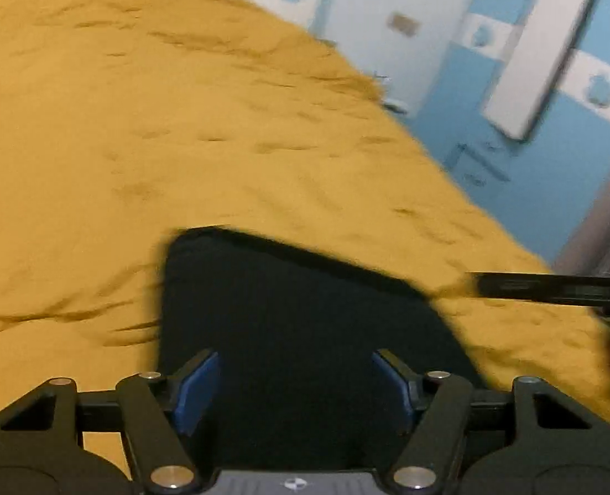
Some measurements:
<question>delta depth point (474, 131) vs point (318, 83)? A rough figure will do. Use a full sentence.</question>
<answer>Depth-wise, point (474, 131) exceeds point (318, 83) by 2 ft.</answer>
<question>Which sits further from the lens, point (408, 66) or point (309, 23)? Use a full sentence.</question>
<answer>Looking at point (309, 23) and point (408, 66), the one further back is point (408, 66).</answer>
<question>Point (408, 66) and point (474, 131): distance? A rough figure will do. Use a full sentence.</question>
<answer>As the crow flies, point (408, 66) to point (474, 131) is 2 ft.</answer>
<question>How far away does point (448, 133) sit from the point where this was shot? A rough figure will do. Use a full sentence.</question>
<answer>Measured from the camera, point (448, 133) is 7 ft away.</answer>
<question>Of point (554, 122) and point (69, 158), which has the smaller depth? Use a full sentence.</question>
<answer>In the comparison between point (554, 122) and point (69, 158), the closer to the camera is point (69, 158).</answer>
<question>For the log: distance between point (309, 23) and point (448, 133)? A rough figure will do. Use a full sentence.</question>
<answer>The real-world distance between point (309, 23) and point (448, 133) is approximately 3 ft.</answer>
